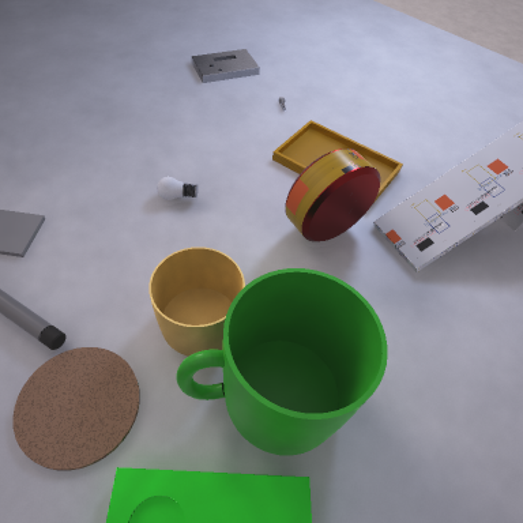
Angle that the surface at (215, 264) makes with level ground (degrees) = 89
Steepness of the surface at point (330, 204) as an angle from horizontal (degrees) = 89
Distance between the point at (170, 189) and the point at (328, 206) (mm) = 156
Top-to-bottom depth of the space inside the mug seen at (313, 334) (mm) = 92
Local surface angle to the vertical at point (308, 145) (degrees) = 90
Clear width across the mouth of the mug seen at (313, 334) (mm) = 86
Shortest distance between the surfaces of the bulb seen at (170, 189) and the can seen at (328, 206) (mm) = 93
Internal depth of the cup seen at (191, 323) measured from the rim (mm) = 52
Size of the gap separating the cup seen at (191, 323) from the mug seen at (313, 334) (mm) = 8
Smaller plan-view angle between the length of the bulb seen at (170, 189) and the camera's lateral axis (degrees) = 3
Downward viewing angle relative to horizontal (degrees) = 53
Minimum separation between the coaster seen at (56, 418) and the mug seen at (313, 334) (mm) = 44
